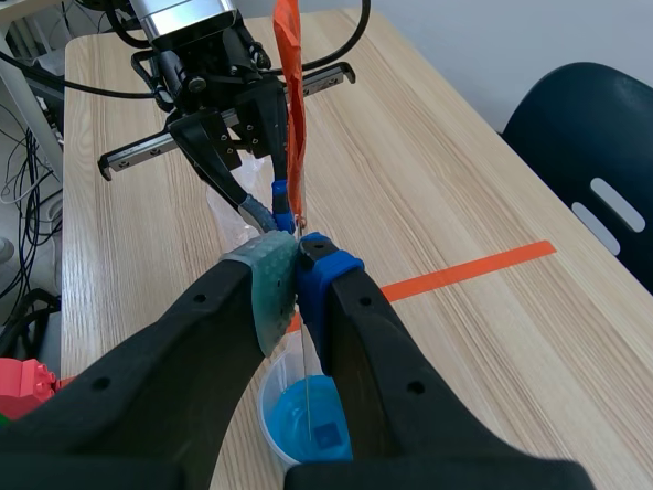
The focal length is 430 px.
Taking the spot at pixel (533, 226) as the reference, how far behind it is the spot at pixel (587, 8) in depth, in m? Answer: about 0.320 m
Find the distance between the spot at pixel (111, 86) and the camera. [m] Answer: about 0.678 m
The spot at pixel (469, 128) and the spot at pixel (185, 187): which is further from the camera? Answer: the spot at pixel (469, 128)
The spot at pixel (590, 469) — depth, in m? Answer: about 0.360 m
